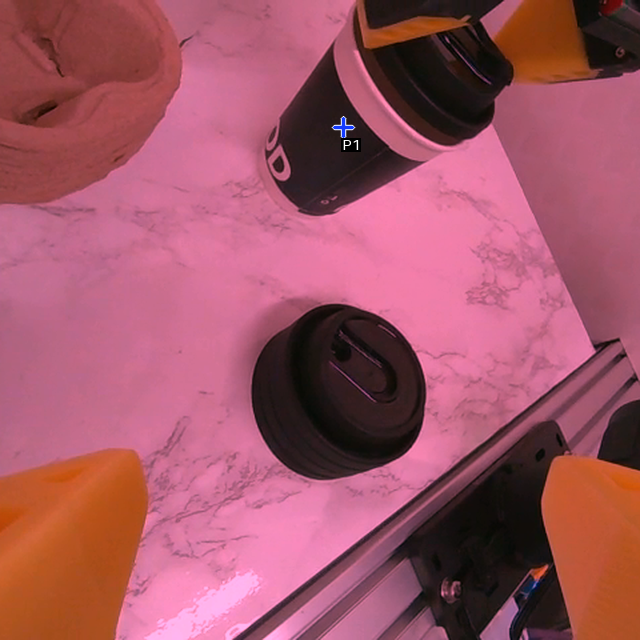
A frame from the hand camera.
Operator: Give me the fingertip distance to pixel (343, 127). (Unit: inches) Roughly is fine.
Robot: ~8 in
